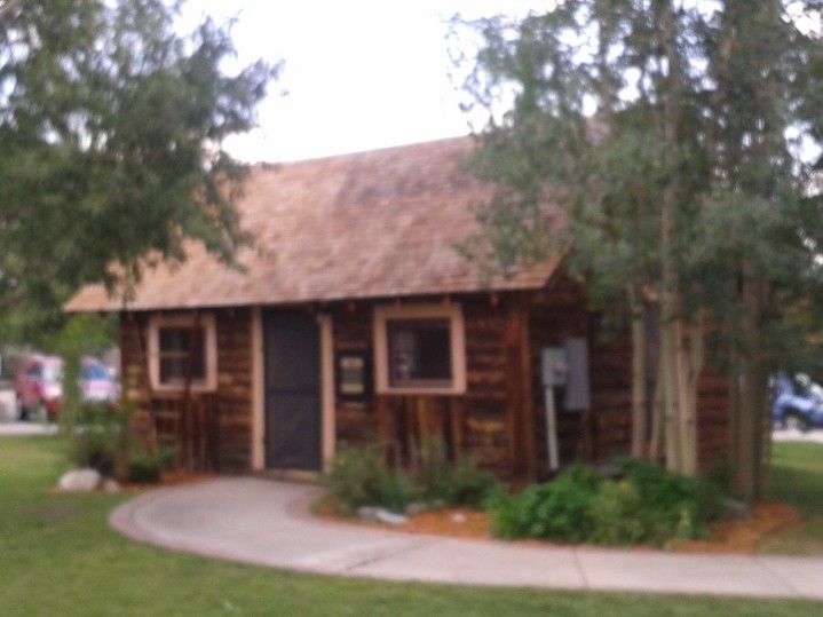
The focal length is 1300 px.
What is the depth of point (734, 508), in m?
12.555
